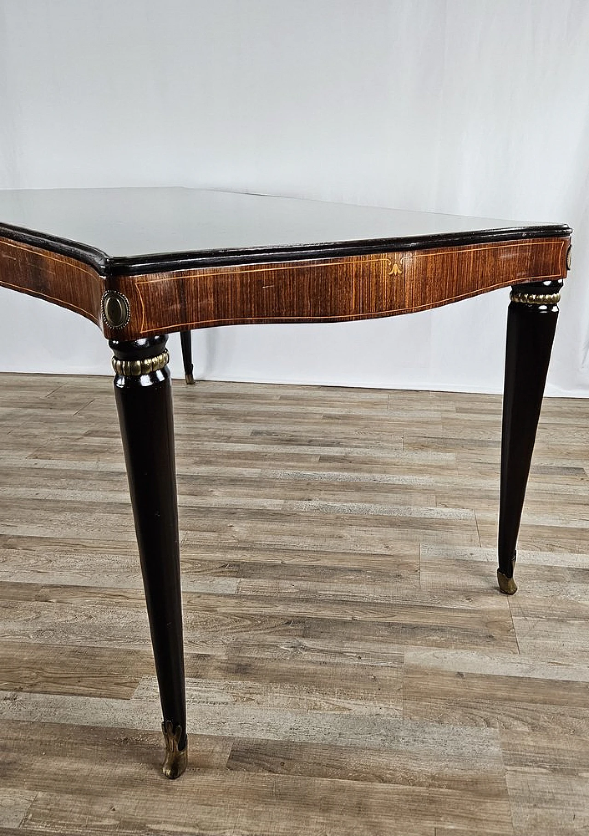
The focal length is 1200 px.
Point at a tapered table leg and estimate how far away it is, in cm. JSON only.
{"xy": [156, 518], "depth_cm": 182.2}
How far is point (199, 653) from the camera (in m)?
2.279
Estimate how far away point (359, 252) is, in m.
1.858
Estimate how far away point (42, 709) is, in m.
2.118
